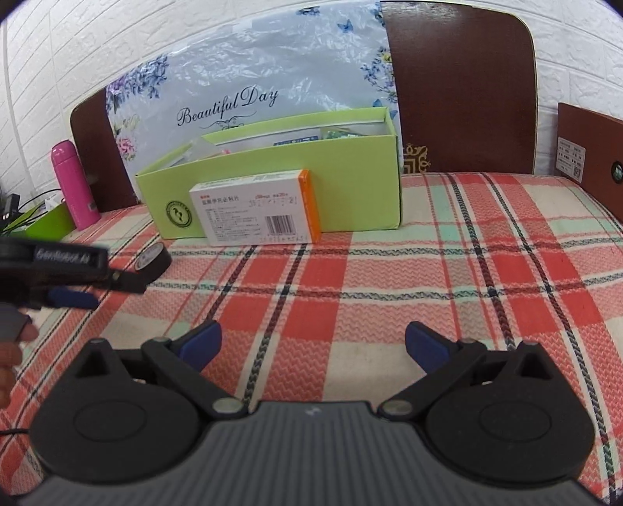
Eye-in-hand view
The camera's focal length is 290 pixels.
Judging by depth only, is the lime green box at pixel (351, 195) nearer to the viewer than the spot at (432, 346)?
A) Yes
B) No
B) No
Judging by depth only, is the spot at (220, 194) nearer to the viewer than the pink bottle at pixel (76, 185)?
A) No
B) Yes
B) Yes
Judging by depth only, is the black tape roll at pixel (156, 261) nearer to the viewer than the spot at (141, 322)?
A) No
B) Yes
A) No
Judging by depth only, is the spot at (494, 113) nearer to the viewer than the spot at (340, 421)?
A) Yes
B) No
B) No
